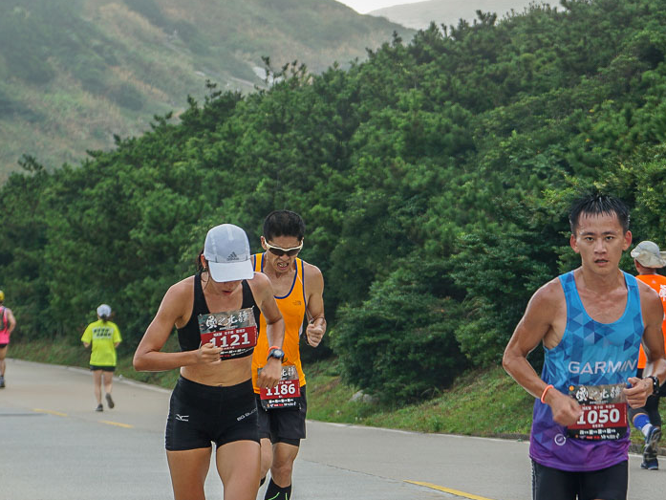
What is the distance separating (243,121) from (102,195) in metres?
6.71

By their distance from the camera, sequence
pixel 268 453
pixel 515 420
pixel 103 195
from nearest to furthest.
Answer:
pixel 268 453
pixel 515 420
pixel 103 195

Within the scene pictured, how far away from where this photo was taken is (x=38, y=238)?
53.3 metres

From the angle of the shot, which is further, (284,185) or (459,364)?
(284,185)

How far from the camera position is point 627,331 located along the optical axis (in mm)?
6238

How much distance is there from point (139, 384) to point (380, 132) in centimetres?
911

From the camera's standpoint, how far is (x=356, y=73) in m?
47.3

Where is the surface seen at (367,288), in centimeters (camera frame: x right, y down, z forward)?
(80, 89, 3357)

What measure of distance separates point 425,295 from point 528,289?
4807 millimetres

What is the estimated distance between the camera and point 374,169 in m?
34.3

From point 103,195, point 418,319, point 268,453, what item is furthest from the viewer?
point 103,195

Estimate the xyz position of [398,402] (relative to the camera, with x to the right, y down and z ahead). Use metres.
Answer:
(1.26, 2.92, 27.65)

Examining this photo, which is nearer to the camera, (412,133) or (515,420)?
(515,420)

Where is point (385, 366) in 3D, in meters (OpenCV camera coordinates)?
(0.99, 2.19, 27.13)

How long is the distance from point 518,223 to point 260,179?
1657 centimetres

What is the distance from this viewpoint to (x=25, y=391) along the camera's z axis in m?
30.0

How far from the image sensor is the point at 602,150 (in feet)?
87.6

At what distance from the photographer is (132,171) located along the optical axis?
45859 mm

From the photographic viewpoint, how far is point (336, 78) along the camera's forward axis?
45.9 metres

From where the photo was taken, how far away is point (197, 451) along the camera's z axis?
276 inches

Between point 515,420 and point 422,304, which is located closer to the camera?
point 515,420

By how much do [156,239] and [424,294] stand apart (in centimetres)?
1438

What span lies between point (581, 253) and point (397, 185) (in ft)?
88.6
